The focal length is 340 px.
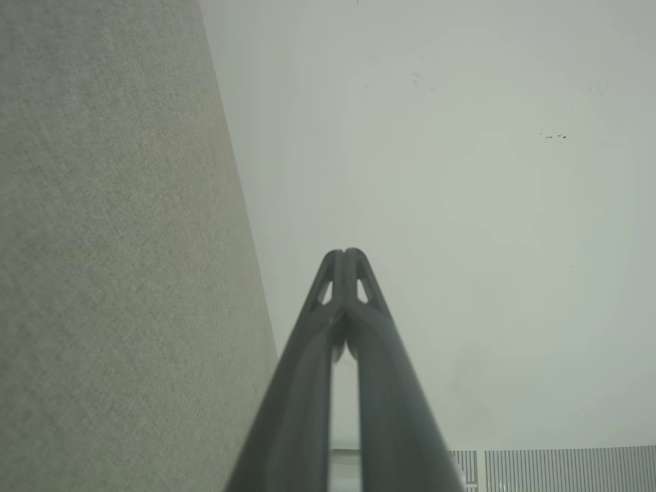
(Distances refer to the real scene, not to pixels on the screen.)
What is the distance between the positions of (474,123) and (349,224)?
0.983 ft

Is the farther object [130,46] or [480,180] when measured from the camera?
[480,180]

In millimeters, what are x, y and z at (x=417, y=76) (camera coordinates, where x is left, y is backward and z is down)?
(-143, -519, -273)

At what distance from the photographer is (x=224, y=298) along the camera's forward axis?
1.155 ft

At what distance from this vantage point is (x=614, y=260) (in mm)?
694

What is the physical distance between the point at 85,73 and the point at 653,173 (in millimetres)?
850

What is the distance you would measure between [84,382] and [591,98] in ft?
2.39

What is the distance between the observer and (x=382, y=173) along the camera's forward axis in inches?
24.31

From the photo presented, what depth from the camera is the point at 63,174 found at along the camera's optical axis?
0.548ft

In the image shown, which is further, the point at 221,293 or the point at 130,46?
the point at 221,293

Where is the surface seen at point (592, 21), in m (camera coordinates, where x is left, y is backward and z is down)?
(-0.398, -0.448, -0.341)

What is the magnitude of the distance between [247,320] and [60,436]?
0.26 m

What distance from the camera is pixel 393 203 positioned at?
0.65m

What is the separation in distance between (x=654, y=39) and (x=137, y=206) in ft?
2.40

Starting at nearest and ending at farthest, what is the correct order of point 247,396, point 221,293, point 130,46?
point 130,46 < point 221,293 < point 247,396

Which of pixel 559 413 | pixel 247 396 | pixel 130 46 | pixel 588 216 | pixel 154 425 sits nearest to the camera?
pixel 130 46

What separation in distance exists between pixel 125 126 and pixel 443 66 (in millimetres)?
477

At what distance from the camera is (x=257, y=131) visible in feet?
1.93

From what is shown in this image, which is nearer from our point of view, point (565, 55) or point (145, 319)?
point (145, 319)

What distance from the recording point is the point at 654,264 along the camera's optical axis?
0.69 meters

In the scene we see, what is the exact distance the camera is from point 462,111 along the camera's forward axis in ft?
1.79

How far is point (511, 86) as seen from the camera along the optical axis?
51.4 centimetres

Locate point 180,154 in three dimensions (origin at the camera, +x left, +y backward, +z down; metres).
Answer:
(0.116, -0.272, -0.073)
